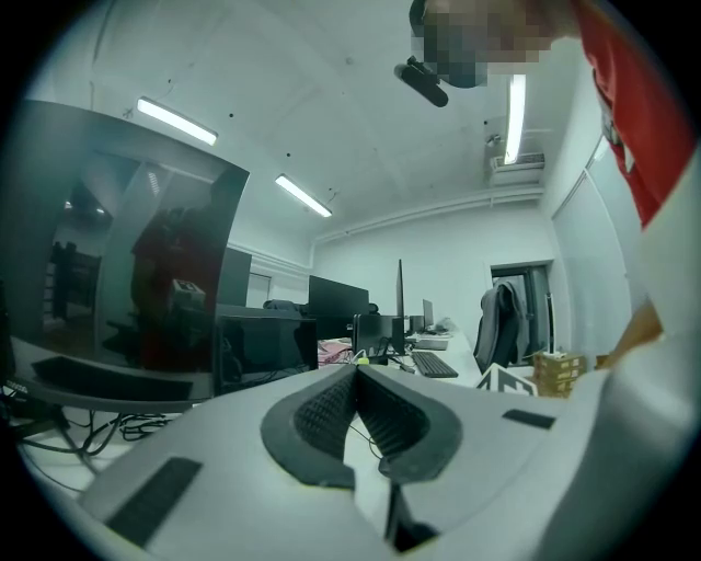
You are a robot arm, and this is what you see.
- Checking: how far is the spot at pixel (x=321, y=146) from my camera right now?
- 218 cm
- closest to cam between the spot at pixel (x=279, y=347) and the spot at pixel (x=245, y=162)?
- the spot at pixel (x=279, y=347)
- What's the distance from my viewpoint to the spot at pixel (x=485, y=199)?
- 219 cm
